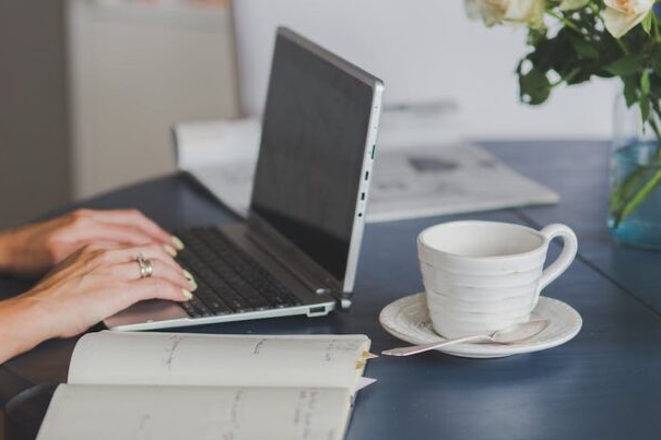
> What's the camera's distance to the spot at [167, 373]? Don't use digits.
one hundred thirty-five centimetres
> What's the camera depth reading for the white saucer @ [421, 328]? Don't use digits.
one hundred forty-four centimetres
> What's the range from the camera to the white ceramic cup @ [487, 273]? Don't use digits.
one hundred thirty-eight centimetres
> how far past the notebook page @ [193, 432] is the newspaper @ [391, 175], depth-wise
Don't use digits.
sixty-one centimetres
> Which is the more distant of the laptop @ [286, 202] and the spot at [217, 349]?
the laptop @ [286, 202]
